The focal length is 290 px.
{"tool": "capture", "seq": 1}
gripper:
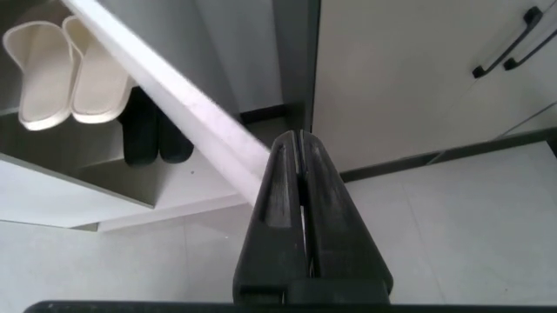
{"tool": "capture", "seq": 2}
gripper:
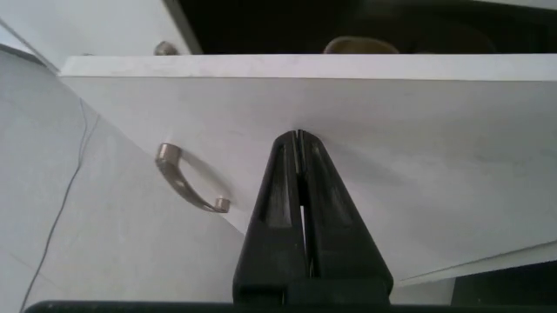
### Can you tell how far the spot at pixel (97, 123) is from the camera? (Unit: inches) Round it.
about 48 inches

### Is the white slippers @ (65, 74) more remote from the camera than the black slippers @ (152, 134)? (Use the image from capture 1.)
no

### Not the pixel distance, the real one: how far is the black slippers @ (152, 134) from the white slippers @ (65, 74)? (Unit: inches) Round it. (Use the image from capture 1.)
about 8 inches

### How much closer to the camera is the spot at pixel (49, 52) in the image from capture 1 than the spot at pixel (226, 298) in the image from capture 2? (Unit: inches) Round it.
16 inches

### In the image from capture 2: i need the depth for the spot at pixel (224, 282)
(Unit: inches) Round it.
about 34 inches

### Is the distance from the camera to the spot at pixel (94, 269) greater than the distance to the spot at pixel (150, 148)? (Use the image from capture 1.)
yes

